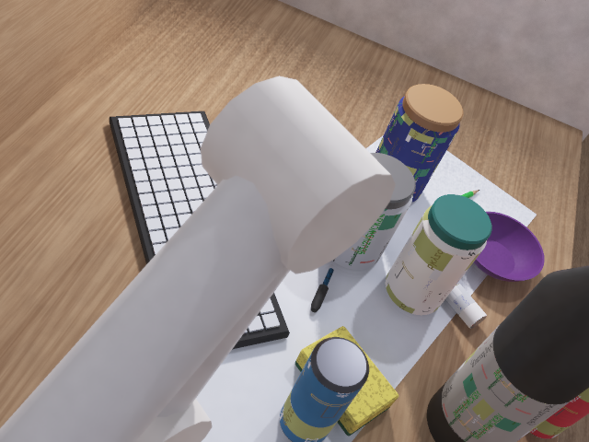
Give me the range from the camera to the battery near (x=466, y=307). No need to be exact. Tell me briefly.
Approximately 30 inches.
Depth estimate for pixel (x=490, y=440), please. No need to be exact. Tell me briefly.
Around 25 inches.
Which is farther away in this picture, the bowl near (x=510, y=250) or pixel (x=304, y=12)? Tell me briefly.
Pixel (x=304, y=12), by depth.
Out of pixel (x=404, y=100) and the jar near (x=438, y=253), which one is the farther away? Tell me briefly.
Looks like pixel (x=404, y=100).
